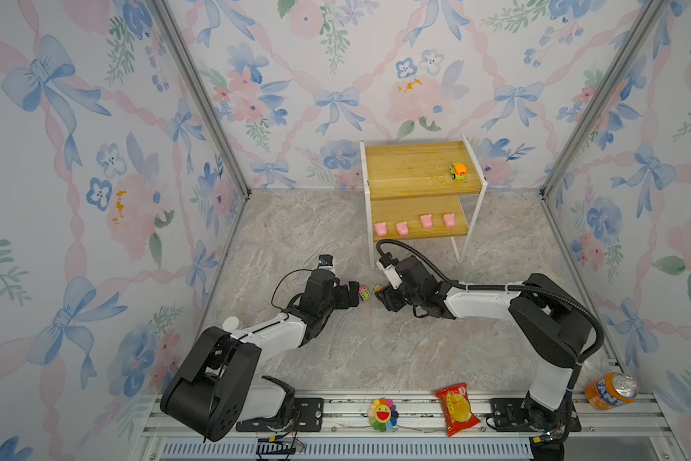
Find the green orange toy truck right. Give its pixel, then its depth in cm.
(458, 170), 76.7 cm
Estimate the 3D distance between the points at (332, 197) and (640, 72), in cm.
98.4
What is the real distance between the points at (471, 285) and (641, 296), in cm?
53.5
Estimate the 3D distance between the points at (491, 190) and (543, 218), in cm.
21.5
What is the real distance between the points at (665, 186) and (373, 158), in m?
0.70
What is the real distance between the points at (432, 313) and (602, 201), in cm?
67.4
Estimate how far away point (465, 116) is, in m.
1.02
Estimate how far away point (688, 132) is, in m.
0.69
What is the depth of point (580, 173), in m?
1.07
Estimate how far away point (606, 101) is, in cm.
93.1
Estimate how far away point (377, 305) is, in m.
0.93
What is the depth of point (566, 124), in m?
1.03
